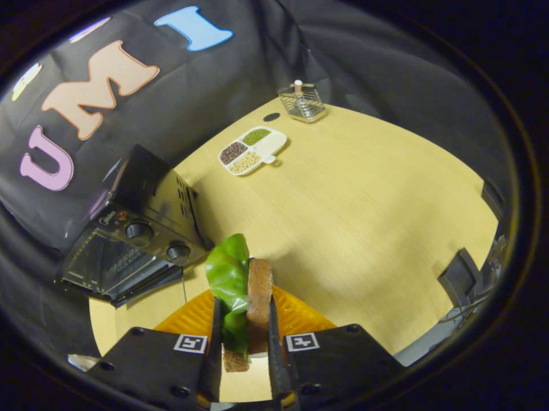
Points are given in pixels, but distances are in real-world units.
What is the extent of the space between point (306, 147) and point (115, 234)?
0.382m

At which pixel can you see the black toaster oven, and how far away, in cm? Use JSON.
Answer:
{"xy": [132, 228], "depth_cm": 17.8}

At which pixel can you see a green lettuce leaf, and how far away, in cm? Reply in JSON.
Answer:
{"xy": [229, 274], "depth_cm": 11.7}

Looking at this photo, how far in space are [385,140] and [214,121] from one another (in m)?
0.566

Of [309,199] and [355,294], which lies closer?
[355,294]

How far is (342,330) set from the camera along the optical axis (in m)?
0.066

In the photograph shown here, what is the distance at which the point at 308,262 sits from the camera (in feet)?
0.806

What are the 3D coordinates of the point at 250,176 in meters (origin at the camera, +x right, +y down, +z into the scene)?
(-0.048, -0.071, 0.383)

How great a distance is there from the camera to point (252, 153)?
41.4 centimetres

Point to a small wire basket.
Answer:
(301,103)

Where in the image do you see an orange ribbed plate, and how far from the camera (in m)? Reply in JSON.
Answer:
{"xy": [298, 314], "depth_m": 0.092}

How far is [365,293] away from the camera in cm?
19.2

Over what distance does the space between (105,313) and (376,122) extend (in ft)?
3.065

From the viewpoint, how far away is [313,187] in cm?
31.3

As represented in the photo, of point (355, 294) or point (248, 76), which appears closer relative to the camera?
point (355, 294)

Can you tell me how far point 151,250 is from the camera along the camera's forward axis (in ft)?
0.734

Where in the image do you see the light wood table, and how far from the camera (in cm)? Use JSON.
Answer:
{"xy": [361, 228], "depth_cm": 24.7}

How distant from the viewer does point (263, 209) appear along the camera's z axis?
1.057ft

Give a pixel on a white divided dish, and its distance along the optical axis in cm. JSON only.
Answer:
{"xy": [253, 149], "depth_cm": 42.0}

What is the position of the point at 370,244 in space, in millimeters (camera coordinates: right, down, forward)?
(134, 58, 230)

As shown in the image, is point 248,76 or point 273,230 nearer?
point 273,230

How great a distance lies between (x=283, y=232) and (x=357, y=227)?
0.364ft

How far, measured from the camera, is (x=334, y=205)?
282 millimetres
